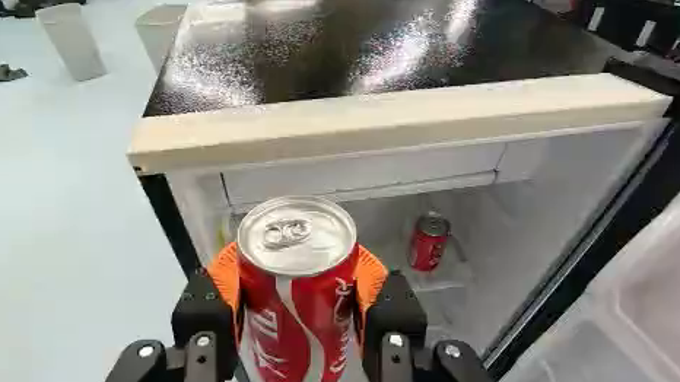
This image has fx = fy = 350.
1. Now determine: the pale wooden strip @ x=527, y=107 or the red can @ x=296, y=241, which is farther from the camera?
The pale wooden strip
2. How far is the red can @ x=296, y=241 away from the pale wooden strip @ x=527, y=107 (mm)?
225 millimetres
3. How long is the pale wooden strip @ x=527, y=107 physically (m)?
0.426 metres
